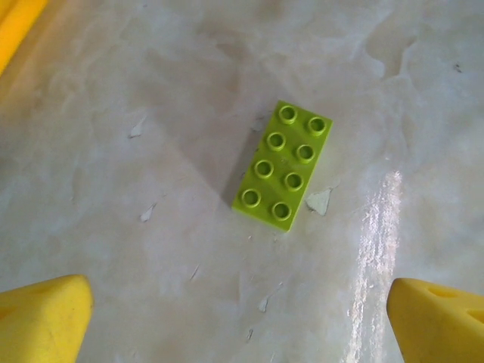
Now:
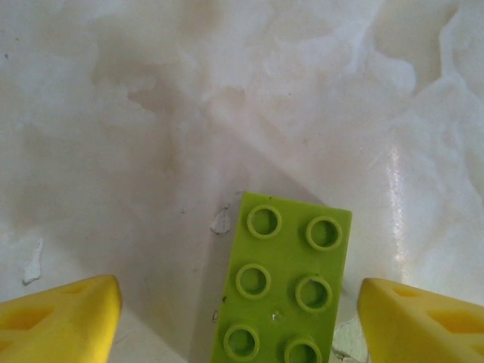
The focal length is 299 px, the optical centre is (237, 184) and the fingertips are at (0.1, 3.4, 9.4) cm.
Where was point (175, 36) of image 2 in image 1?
[251, 19]
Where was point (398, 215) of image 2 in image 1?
[358, 141]
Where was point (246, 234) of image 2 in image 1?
[276, 119]
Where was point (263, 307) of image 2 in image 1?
[278, 154]
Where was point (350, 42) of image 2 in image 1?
[352, 44]
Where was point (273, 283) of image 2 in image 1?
[286, 143]
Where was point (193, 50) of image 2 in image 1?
[261, 28]
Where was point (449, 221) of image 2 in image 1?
[386, 150]
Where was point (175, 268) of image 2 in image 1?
[225, 145]
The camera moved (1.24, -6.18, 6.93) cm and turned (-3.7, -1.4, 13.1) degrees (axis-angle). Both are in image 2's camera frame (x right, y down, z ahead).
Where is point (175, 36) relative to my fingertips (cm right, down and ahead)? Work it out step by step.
Match in image 1: (251, 19)
Lens distortion: small
Without the rotation = (251, 19) rotated by (3.7, 1.4, -13.1) degrees = (217, -7)
Parallax in y = -7 − 36 = -43 px
Pixels from centre = -7 − 184 = -191 px
Depth = (focal length × move down − pixels from centre × move ahead) ÷ parallax = (299 × (-6.18) − (-191) × 6.93) ÷ (-43) = (-1847.82 − (-1323.63)) ÷ (-43) = -524.19 ÷ (-43) = 12.2 cm
Right of the camera = (x − centre x) × depth ÷ focal length = (175 − 237) × 12.2 ÷ 299 = -2.5 cm
Down from the camera = (y − centre y) × depth ÷ focal length = (36 − 184) × 12.2 ÷ 299 = -6.0 cm
From the fingertips = (right, down, depth) − fingertips = (-2.5, -6.0, 12.2) − (0.1, 3.4, 9.4) = (-2.6, -9.4, 2.8) cm
Between the fingers? no
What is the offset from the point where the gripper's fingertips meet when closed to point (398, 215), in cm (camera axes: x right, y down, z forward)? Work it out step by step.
Match in image 1: (358, 141)
Lens distortion: small
Without the rotation = (358, 141) rotated by (3.7, 1.4, -13.1) degrees = (353, 93)
Parallax in y = 93 − 215 = -122 px
Pixels from centre = 93 − 184 = -91 px
Depth = (focal length × move down − pixels from centre × move ahead) ÷ parallax = (299 × (-6.18) − (-91) × 6.93) ÷ (-122) = (-1847.82 − (-630.63)) ÷ (-122) = -1217.19 ÷ (-122) = 10.0 cm
Right of the camera = (x − centre x) × depth ÷ focal length = (398 − 237) × 10.0 ÷ 299 = 5.4 cm
Down from the camera = (y − centre y) × depth ÷ focal length = (215 − 184) × 10.0 ÷ 299 = 1.0 cm
From the fingertips = (right, down, depth) − fingertips = (5.4, 1.0, 10.0) − (0.1, 3.4, 9.4) = (5.3, -2.4, 0.6) cm
Between the fingers? no
